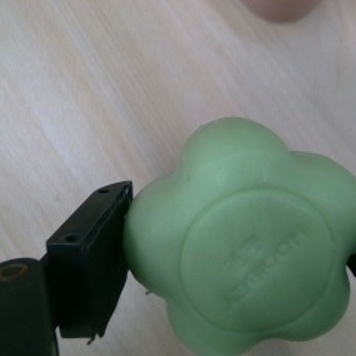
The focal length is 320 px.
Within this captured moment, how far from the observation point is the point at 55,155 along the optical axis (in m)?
0.155

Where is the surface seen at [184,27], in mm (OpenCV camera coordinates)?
(3, -71, 153)

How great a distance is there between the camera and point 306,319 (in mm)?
67

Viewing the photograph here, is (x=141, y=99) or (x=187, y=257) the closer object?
(x=187, y=257)

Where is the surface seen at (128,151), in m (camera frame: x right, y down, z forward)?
(-0.023, -0.012, 0.154)

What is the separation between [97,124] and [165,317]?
3.81 inches

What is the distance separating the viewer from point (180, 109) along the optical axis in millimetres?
153

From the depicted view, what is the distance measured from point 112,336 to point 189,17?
0.155 meters

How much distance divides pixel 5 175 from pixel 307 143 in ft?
0.468

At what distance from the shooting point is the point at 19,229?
15.5 centimetres

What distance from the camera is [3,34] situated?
15.6cm

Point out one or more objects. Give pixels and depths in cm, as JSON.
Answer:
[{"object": "soap", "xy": [246, 241], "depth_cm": 6.4}]

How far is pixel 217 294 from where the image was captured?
0.220 ft

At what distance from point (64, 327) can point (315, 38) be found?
0.157 metres

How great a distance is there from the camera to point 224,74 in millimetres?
152

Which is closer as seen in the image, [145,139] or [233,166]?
[233,166]

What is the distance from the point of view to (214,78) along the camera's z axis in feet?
0.498
